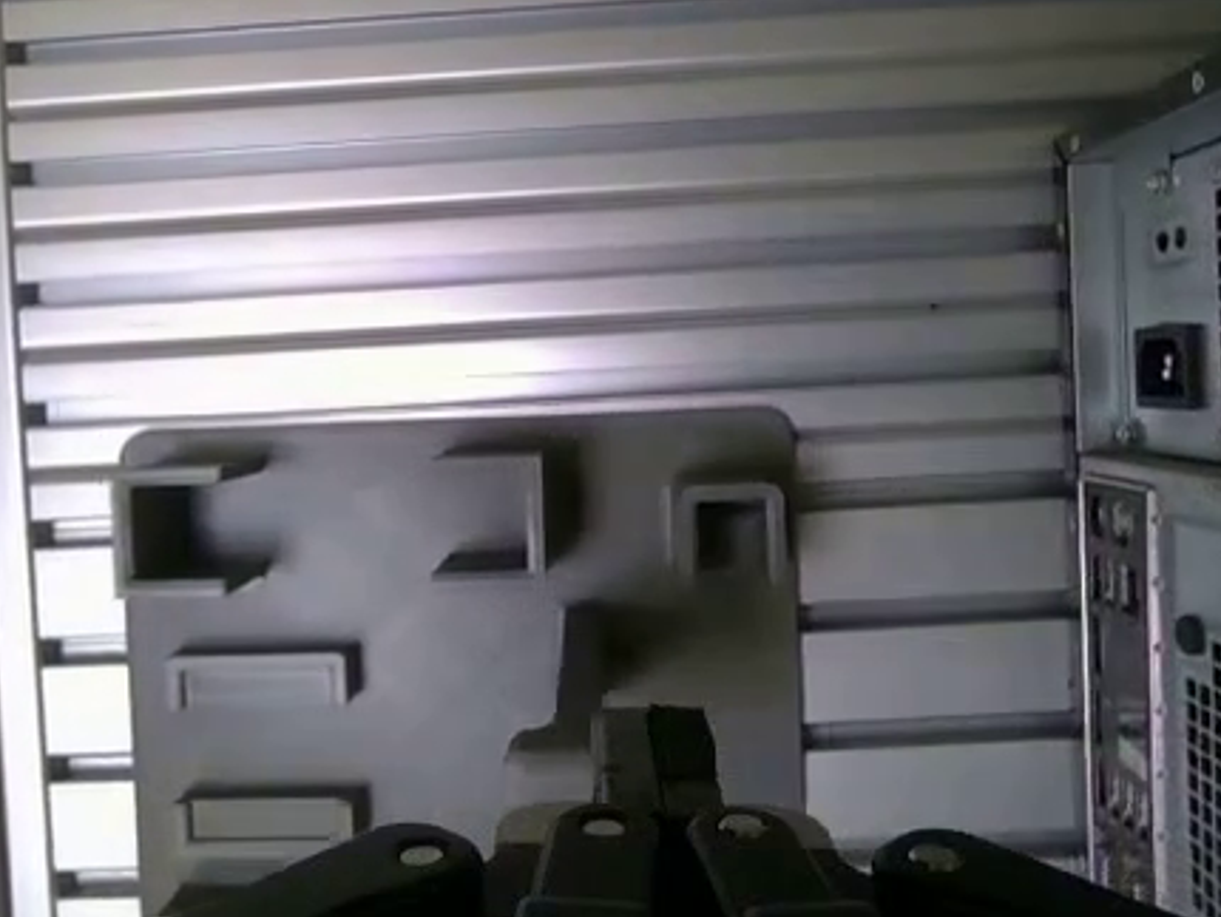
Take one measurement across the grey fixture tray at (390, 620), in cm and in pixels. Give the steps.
True size ≈ 21.4 cm
Opposite edges: (133, 673), (797, 646)
Size in pixels = √((797 - 133)² + (673 - 646)²) = 665 px
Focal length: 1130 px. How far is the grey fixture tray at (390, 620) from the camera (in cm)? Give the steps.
Distance = focal length · true size / size in pixels = 1130 · 21.4 / 665 = 36.4 cm
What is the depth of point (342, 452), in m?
0.360
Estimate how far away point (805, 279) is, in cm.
35.9
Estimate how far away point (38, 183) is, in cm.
37.0
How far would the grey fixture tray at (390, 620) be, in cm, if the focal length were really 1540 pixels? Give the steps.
Distance = focal length · true size / size in pixels = 1540 · 21.4 / 665 = 49.6 cm
